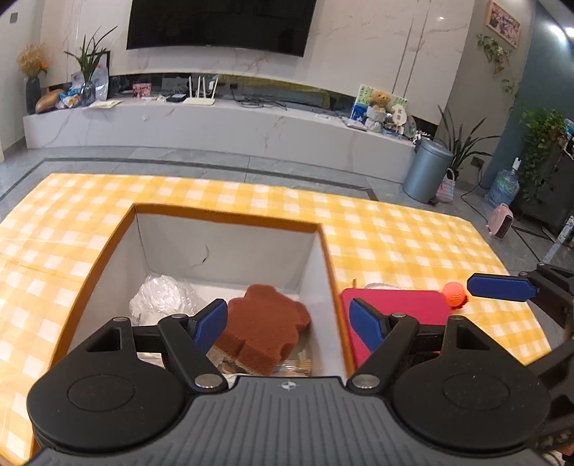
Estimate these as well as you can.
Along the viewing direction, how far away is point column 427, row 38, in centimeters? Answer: Depth: 132.1 centimeters.
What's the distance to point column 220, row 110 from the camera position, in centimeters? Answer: 146.9 centimeters from the camera.
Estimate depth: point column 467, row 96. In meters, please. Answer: Roughly 1.609 meters.
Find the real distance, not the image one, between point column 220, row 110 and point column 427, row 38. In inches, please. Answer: Estimated: 62.2 inches.
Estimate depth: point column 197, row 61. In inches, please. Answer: Roughly 56.7 inches from the viewpoint.
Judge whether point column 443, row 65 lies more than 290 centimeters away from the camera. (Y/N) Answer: N
